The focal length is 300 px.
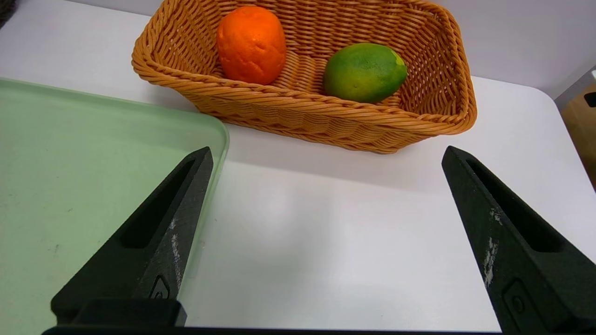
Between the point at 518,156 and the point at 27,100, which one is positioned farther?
the point at 518,156

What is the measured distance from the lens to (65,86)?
34.0 centimetres

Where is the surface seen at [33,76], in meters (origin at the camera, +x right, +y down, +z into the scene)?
(-0.304, -0.108, 0.342)

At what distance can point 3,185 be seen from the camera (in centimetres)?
26.5

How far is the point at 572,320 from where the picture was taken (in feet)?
0.21

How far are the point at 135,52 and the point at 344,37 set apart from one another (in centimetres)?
24.0

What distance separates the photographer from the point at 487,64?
422 millimetres

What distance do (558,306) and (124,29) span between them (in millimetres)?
508

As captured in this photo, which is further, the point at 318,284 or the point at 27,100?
the point at 27,100

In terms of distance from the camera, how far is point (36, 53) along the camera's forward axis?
364 millimetres

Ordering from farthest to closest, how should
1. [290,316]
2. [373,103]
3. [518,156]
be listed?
[518,156] > [373,103] > [290,316]

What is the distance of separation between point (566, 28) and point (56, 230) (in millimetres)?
583

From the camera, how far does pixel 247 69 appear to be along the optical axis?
307 millimetres

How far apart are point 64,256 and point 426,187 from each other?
0.34 meters

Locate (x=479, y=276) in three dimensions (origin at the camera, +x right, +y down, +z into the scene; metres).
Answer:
(0.164, 0.096, 0.276)

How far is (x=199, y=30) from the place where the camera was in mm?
333

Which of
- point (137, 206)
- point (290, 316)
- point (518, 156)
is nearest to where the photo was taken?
point (290, 316)

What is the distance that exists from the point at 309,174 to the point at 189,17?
0.20 m

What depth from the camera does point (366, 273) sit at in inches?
10.39

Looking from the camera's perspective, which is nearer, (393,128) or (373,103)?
(393,128)

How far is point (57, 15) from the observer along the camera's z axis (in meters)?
0.41

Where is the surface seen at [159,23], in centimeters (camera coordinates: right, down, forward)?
(-12.7, -13.2, 27.0)

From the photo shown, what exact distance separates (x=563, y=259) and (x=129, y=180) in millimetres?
308
